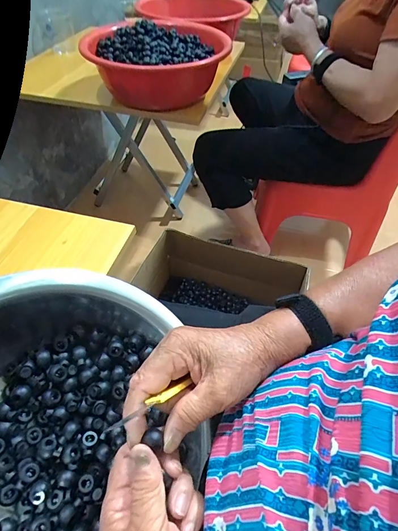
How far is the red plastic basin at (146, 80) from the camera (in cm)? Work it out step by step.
Opposite edges: (78, 51), (231, 51)
Real size ≈ 36.1 cm
Size in the image = 231 − 78 = 153 px
Focal length ≈ 320 px
Distance = focal length × real size / size in the image = 320 × 36.1 / 153 = 75.5 cm
